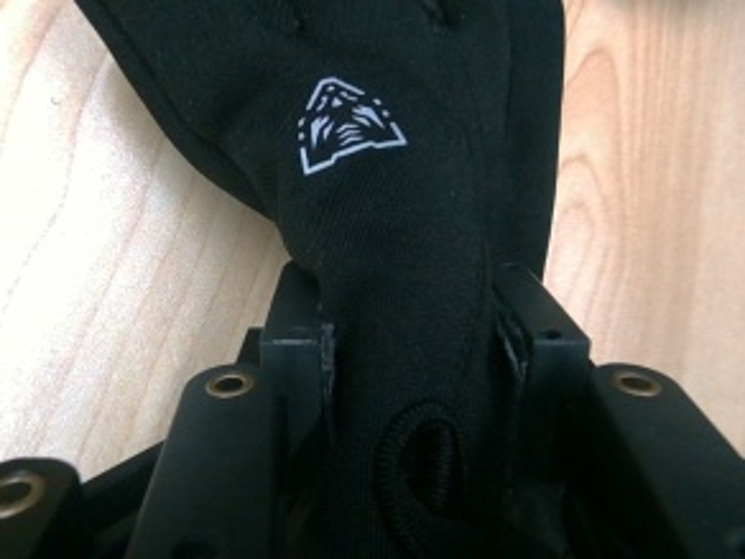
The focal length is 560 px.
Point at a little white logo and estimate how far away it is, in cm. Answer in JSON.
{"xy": [350, 123], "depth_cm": 9.5}
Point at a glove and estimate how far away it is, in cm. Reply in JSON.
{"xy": [396, 231], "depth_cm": 9.0}
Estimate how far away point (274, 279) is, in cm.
12.2
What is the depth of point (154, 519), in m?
0.053
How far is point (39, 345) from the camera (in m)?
0.109
